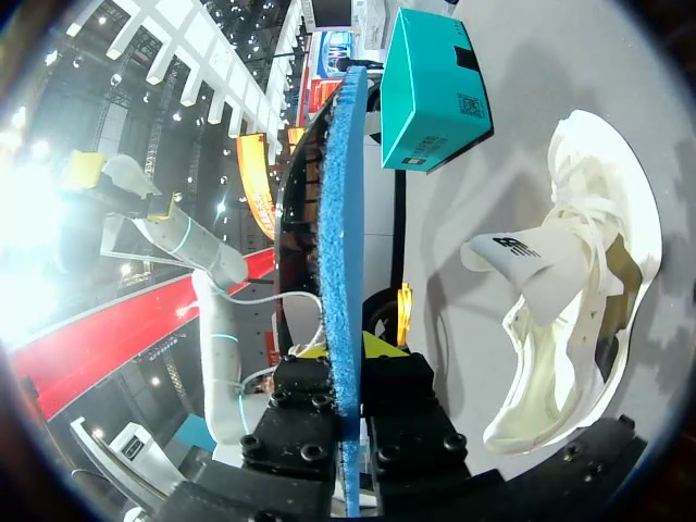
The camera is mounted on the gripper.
the camera and point (300, 175) less than 4.9 m apart? True or false?
true
Looking at this photo, is point (452, 117) or point (519, 390) farther from where the picture was taken?
point (452, 117)
What's the z-distance of point (223, 102) from the camera?
4.7 m
Work out whether point (177, 289) or point (501, 420) is the more distant one.
point (177, 289)
distance camera point (281, 236)
2.6 m
I need the actual distance from point (300, 175) to point (177, 289), not the on-screen one.
3.9 m
